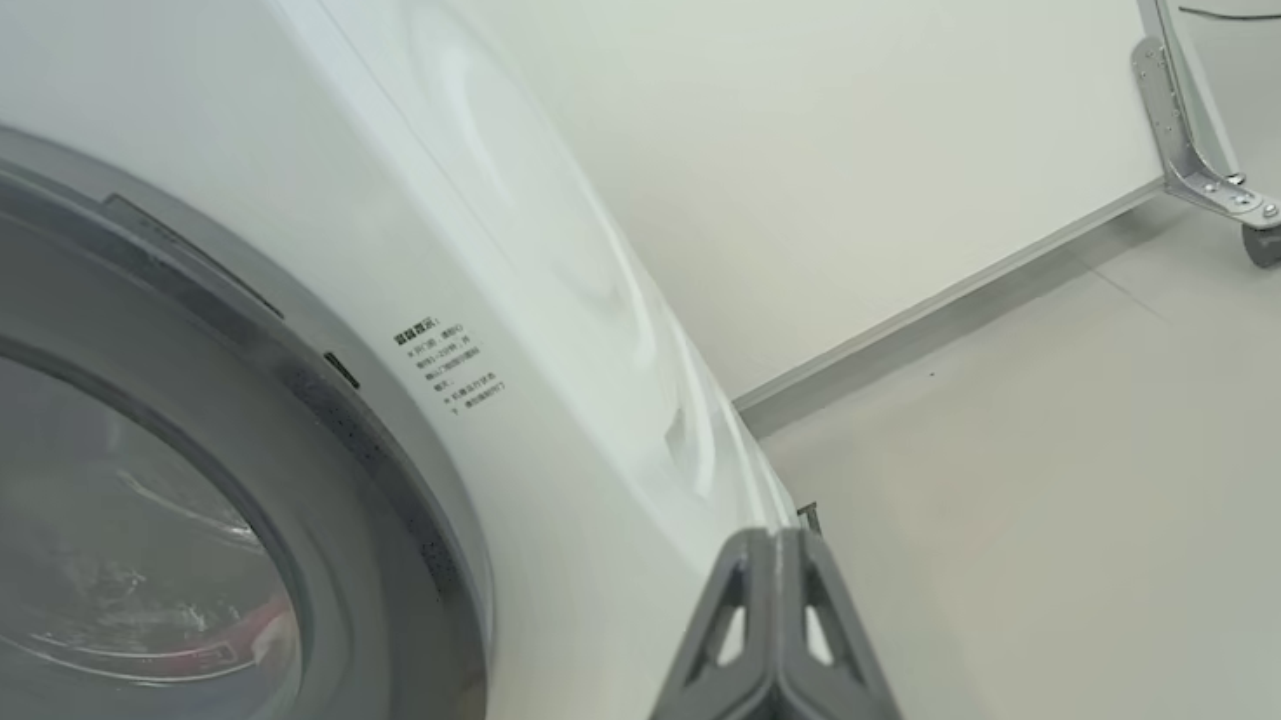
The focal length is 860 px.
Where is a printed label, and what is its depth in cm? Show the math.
Location: (435, 341)
Endpoints: (419, 320), (481, 402)
Span in pixels = √((481 − 419)² + (402 − 320)²) = 103 px
Physical span ≈ 4.2 cm
Distance = focal length × physical span ÷ span in pixels = 860 × 4.2 ÷ 103 = 35.1 cm
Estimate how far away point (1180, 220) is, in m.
0.990
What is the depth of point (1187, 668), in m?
0.569
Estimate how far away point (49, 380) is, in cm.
39.0
